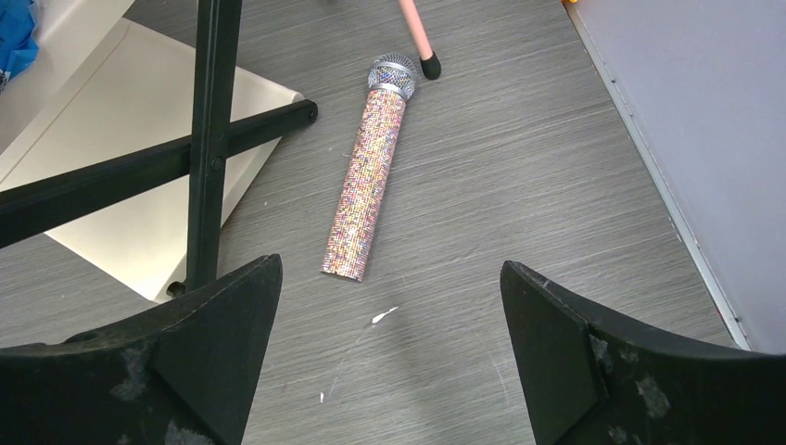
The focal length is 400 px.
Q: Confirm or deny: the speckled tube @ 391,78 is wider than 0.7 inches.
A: yes
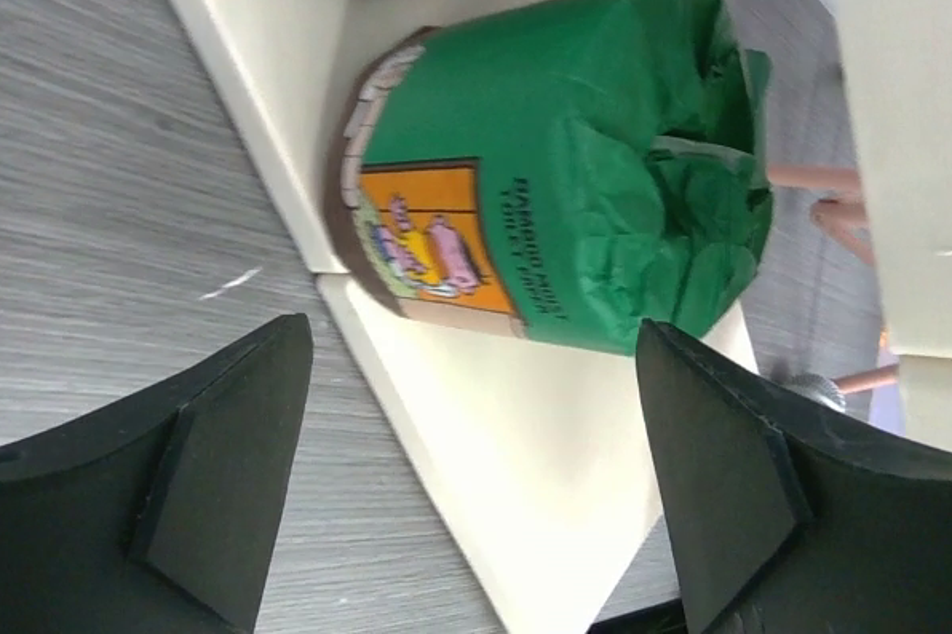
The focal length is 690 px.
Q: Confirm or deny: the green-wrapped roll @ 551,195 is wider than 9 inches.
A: no
